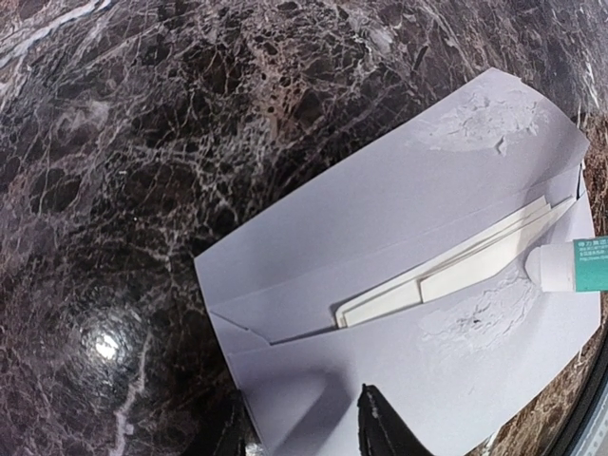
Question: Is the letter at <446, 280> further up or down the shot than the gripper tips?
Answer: The letter at <446, 280> is further up in the shot.

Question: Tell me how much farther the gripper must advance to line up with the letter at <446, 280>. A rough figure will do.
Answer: Still 0.03 m.

